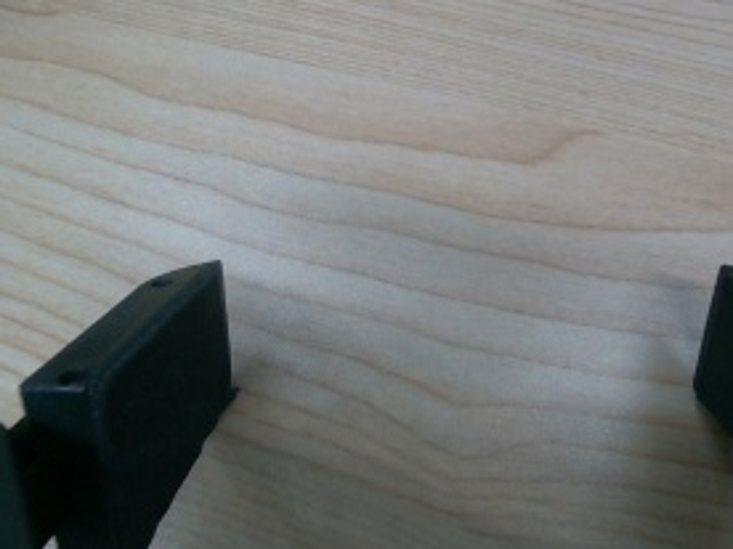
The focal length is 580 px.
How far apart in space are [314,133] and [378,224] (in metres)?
0.028

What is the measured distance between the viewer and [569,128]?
124mm

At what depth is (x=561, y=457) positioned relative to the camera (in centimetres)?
9.2

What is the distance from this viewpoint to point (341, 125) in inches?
5.03

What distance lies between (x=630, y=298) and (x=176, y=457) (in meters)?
0.081

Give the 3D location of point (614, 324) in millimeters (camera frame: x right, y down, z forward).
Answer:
(45, 9, 102)

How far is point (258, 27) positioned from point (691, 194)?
10.8 centimetres

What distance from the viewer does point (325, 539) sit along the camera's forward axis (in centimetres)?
8.9

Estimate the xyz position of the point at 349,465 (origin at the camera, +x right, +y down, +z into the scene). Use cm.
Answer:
(-0.3, 3.1, 9.4)

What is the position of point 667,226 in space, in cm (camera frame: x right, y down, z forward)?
(6.0, -1.0, 11.1)

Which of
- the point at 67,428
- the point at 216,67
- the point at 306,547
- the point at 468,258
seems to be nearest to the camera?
the point at 67,428

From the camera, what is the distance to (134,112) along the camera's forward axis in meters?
0.134

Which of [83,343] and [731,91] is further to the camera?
[731,91]

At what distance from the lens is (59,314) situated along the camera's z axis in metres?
0.111

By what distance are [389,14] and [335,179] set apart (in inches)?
2.05

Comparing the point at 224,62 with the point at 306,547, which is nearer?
the point at 306,547

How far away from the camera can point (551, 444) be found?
0.306 feet

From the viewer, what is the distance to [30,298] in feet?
0.371

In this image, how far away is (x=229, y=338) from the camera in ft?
0.350

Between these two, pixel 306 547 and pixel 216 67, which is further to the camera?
pixel 216 67

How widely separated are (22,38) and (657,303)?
0.159m

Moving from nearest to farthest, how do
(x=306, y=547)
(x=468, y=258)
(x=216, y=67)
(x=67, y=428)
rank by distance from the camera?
(x=67, y=428) → (x=306, y=547) → (x=468, y=258) → (x=216, y=67)

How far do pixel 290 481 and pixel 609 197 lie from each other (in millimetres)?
81
